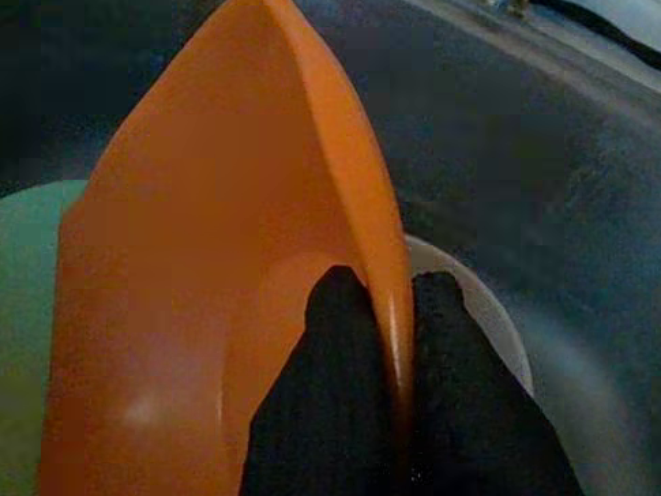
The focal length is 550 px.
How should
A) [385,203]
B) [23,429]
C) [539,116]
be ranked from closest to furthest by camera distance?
[385,203], [23,429], [539,116]

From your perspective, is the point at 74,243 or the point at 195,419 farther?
the point at 74,243

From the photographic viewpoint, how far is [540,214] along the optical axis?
14.61 inches

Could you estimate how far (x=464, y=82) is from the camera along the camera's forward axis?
1.099 feet

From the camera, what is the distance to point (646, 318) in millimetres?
357

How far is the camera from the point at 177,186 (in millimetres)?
182

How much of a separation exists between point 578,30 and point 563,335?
21.5 centimetres

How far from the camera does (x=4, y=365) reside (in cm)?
23.1

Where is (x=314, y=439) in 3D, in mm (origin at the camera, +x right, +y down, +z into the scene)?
(-2, 21, 61)

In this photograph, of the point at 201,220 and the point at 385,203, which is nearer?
the point at 385,203

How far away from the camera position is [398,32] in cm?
32.4

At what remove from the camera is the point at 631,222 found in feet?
1.151

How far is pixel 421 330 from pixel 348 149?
0.033 metres

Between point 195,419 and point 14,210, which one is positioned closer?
point 195,419

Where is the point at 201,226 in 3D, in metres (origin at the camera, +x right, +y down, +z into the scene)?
(-0.041, -0.007, 0.177)

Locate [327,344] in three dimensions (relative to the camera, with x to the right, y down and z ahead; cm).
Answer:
(0.0, 1.3, 7.2)

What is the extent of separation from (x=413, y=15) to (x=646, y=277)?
225mm

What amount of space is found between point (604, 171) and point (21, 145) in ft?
1.125

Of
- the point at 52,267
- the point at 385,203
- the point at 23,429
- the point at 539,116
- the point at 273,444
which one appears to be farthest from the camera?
the point at 539,116

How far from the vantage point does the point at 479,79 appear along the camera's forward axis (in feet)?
1.093

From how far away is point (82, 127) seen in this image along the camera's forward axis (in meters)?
0.321

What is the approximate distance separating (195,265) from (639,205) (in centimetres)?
29.5

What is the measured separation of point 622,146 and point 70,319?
0.322 m
